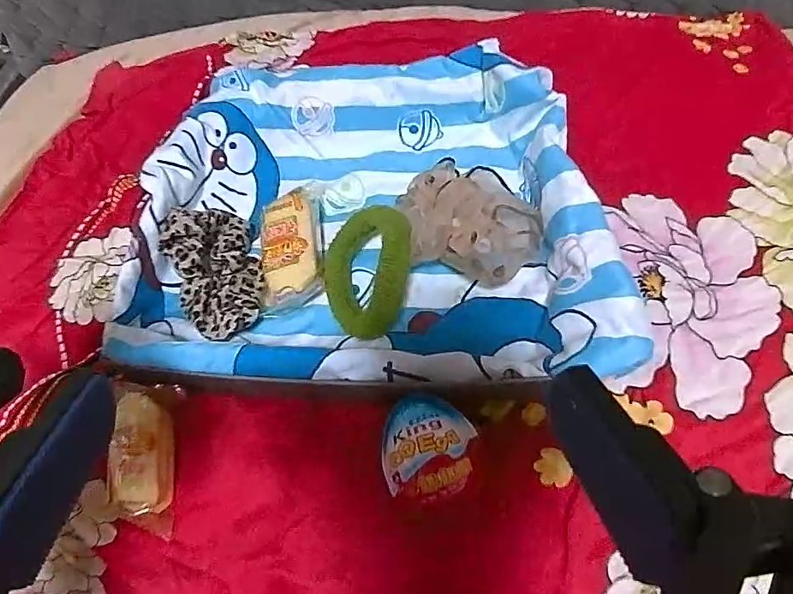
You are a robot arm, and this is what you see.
Query: If this photo were cropped to just its left half, would most of the leopard scrunchie seen at (214, 270) survive the crop?
Result: yes
Query: A rope from the camera is just long enough to reach the yellow snack pack. Would it reach the chocolate egg seen at (428, 449) too?
Result: yes
Query: Does hugging the left side of the frame give less or more clearance from the leopard scrunchie seen at (214, 270) than hugging the right side?
Result: less
Query: If I exchange the positions of the chocolate egg seen at (428, 449) and the yellow snack pack, which way does the chocolate egg seen at (428, 449) travel in this photo, right or left?
Result: left
Query: Which piece, left or right, would the beige scrunchie seen at (474, 227) land in if the picture were sliced top to bottom at a point between the beige scrunchie seen at (474, 227) and the yellow snack pack?
Result: right
Query: In 'the chocolate egg seen at (428, 449) is ___ the camera than the leopard scrunchie seen at (214, 270)', which phrase, farther from or closer to, would make the sentence right?
Result: closer to
